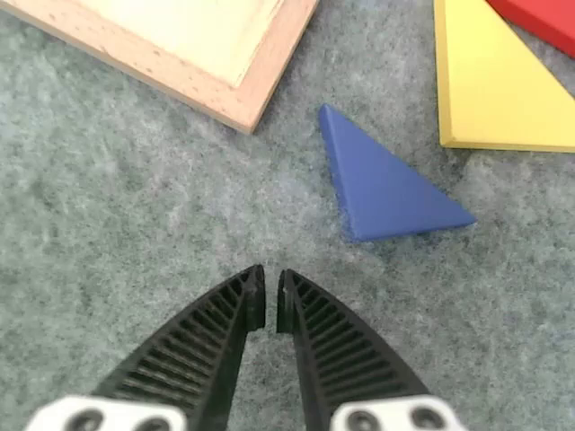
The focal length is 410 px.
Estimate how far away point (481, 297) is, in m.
0.153
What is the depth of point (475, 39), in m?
0.157
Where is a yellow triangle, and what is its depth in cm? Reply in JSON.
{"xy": [499, 81], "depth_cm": 15.6}
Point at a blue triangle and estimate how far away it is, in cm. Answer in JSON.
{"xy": [382, 185], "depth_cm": 14.1}
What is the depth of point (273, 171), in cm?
14.4
